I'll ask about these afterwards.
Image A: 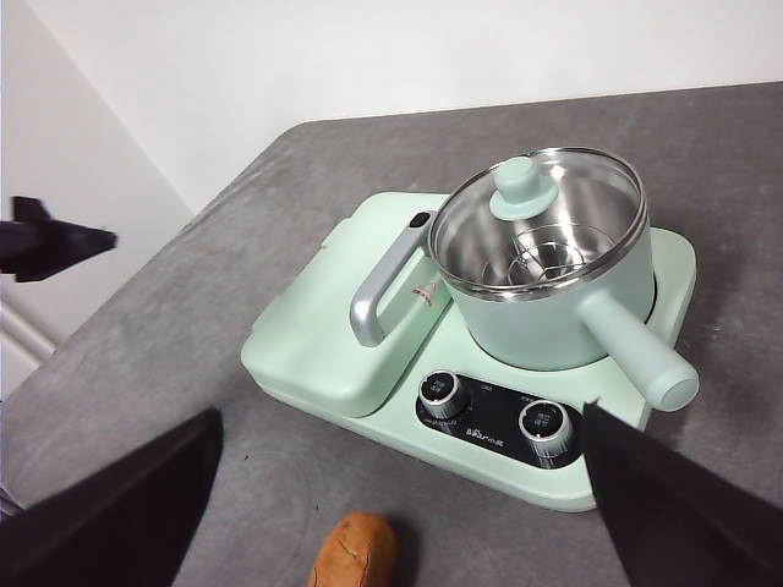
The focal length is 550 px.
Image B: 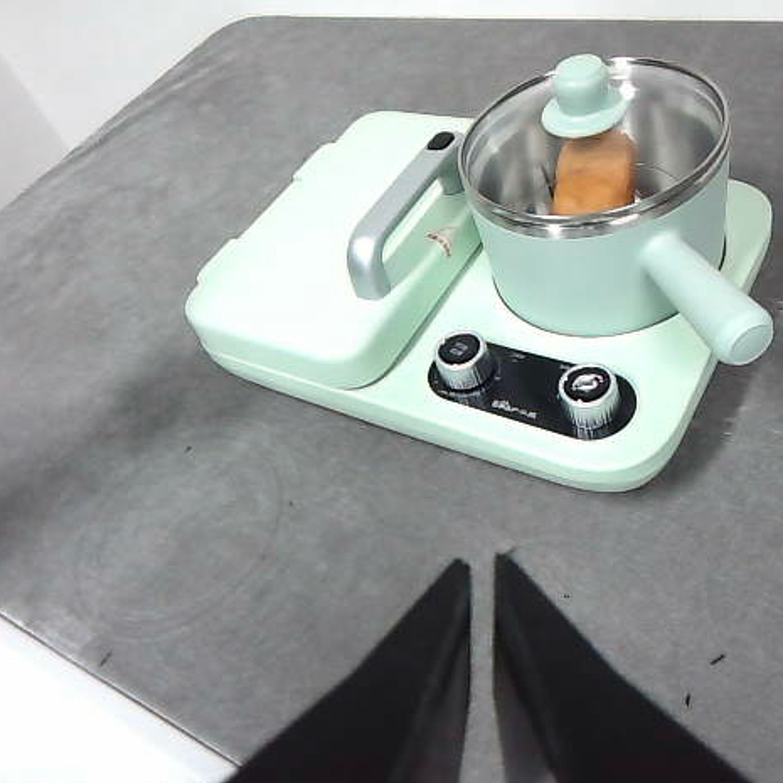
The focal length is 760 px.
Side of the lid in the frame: right.
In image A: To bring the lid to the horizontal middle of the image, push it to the left.
